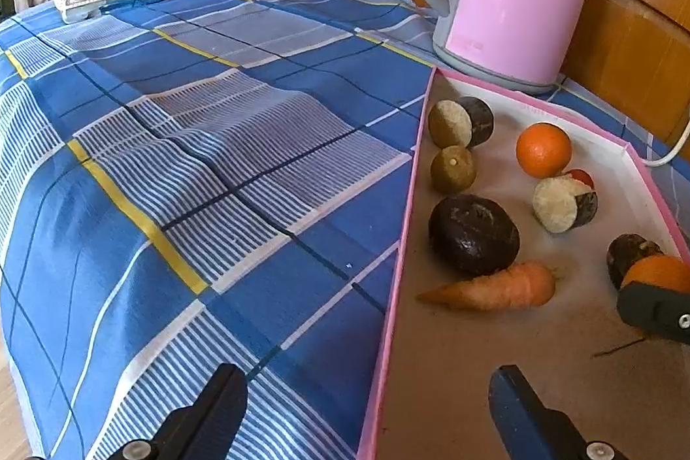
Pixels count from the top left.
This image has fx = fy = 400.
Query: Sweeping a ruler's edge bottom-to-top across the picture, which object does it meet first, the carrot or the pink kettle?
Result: the carrot
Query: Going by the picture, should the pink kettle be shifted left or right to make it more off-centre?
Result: right
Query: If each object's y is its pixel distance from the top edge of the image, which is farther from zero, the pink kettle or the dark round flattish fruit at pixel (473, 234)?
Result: the dark round flattish fruit
